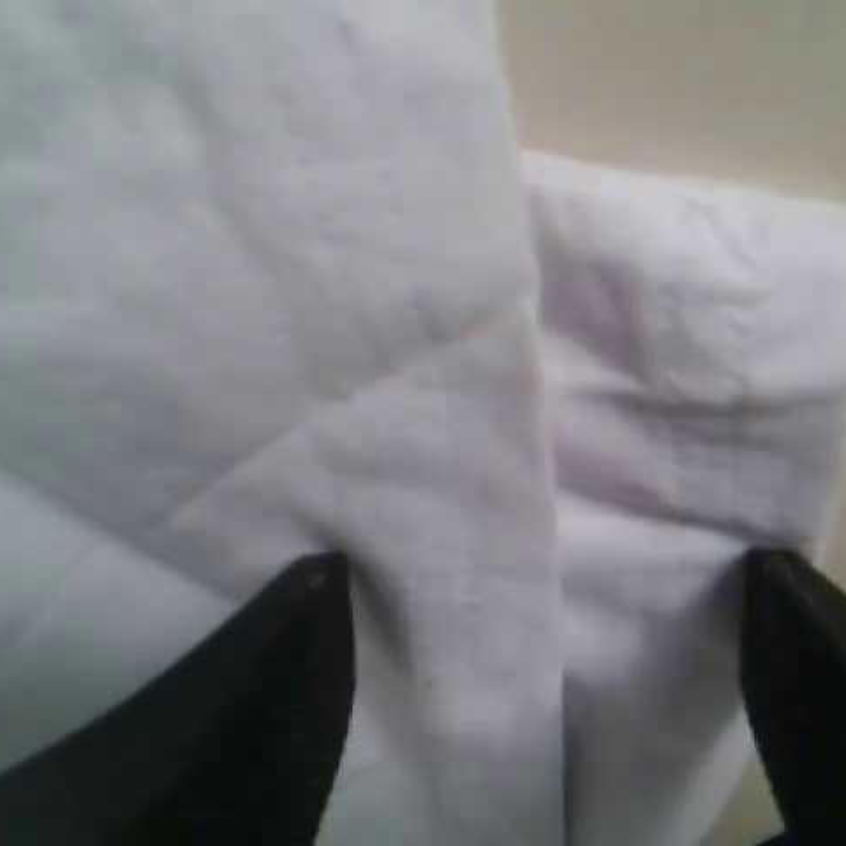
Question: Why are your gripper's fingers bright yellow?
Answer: They aren't yellow; they're black.

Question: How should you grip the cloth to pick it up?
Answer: Pinch a fold gently but firmly.

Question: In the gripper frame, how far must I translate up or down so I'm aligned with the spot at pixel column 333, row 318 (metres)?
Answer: up: 0.044

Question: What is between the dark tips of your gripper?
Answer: Folds of pale fabric are between the gripper tips.

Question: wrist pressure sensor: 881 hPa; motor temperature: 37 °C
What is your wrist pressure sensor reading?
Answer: The wrist pressure sensor reads 881 hPa.

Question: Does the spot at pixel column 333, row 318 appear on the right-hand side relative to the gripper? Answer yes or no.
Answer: no

